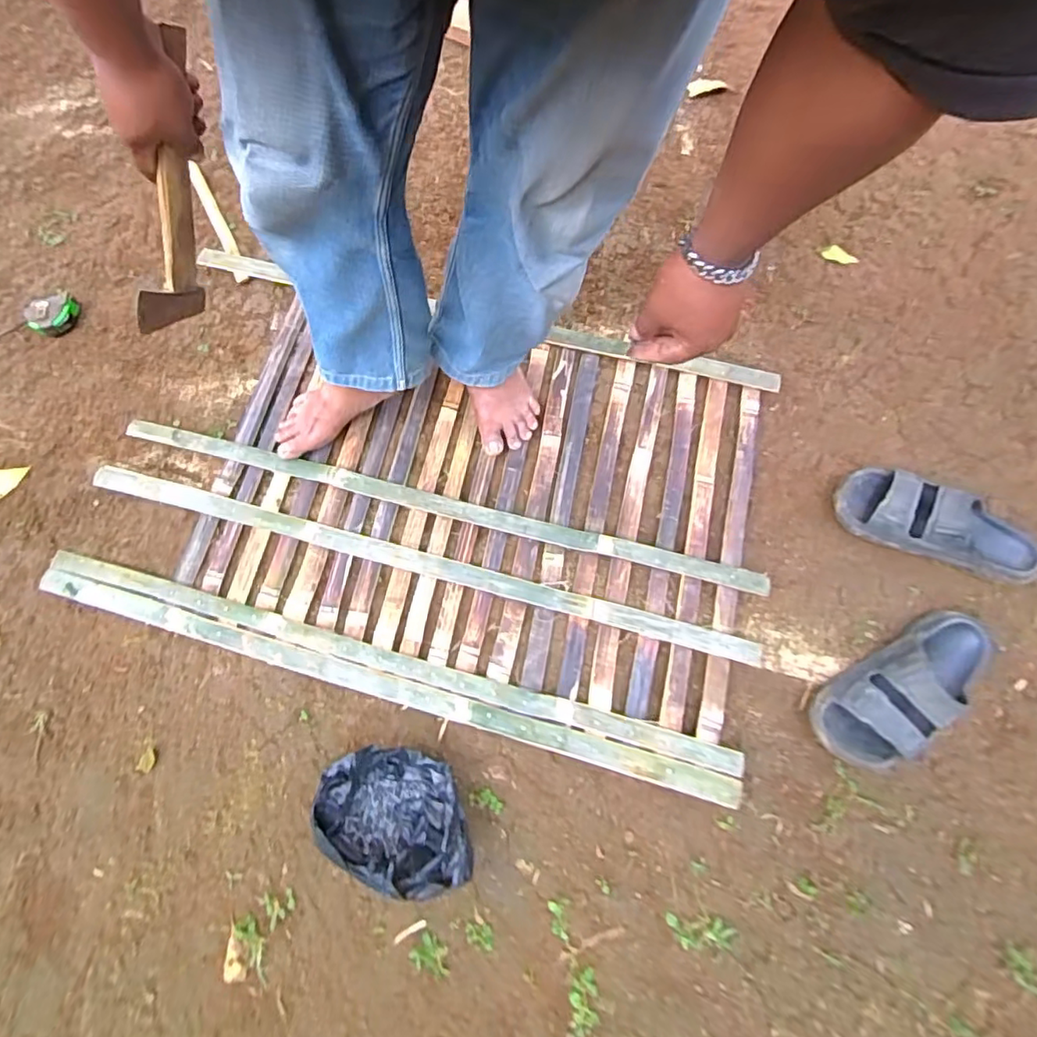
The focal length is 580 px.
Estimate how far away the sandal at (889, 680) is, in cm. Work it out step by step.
Edge pixels: (826, 750), (989, 636)
Actual size ~ 26.7 cm
Size in the image = sqrt((989 - 826)**2 + (750 - 636)**2) = 199 px
Distance from the camera = focal length * actual size / size in the image = 580 * 26.7 / 199 = 77.8 cm
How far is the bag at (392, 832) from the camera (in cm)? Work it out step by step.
Edge pixels: (311, 824), (467, 824)
Actual size ~ 19.6 cm
Size in the image = 467 - 311 = 156 px
Distance from the camera = focal length * actual size / size in the image = 580 * 19.6 / 156 = 72.9 cm
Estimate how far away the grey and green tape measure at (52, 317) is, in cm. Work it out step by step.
Edge pixels: (23, 314), (81, 314)
Actual size ~ 10.5 cm
Size in the image = 81 - 23 = 58 px
Distance from the camera = focal length * actual size / size in the image = 580 * 10.5 / 58 = 105.0 cm
